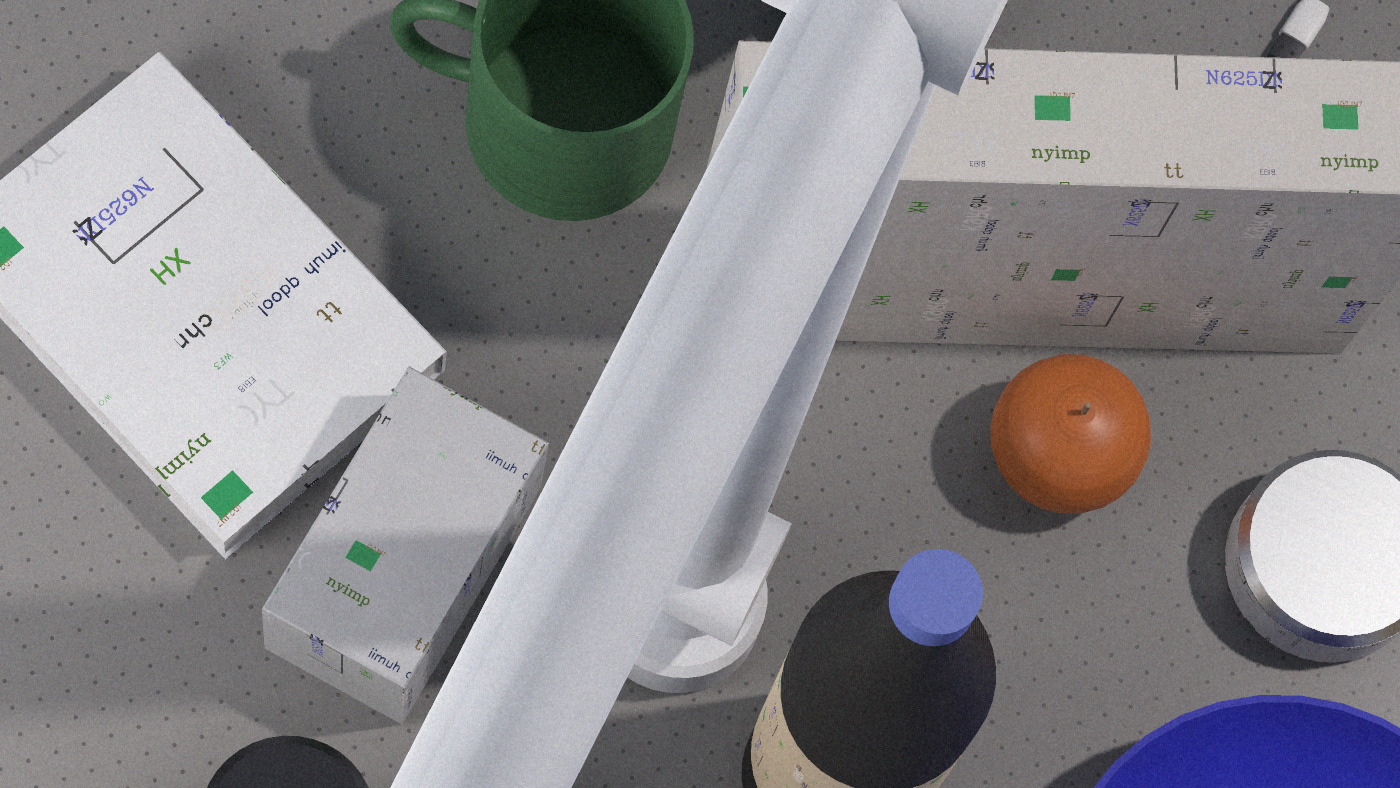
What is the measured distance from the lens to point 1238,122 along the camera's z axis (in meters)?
1.532

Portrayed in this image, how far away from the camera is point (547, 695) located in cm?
101.5

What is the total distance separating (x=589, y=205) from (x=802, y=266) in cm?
66.0

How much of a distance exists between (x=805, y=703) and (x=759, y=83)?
17.84 inches

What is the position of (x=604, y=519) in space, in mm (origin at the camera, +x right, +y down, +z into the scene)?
(-24, 32, 1021)

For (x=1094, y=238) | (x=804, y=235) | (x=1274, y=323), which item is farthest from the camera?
(x=1274, y=323)

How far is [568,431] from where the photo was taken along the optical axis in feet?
5.504

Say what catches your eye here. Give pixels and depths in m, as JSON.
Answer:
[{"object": "plug", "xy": [1300, 29], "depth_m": 1.754}, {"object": "can", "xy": [1320, 556], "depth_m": 1.653}]

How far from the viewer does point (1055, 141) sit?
4.997 feet

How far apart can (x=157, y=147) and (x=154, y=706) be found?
0.234m

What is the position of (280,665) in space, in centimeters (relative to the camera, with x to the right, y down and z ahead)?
(-17.2, 11.1, 163.7)

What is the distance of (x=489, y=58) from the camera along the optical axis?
1.708 m

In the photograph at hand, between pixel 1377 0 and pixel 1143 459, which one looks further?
pixel 1377 0

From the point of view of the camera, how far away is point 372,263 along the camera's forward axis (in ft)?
5.552

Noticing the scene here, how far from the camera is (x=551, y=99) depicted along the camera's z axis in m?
1.717

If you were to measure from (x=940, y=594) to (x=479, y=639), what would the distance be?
35.9 centimetres

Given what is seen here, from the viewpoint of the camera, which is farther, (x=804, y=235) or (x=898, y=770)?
(x=898, y=770)

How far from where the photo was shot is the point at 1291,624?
1645 mm
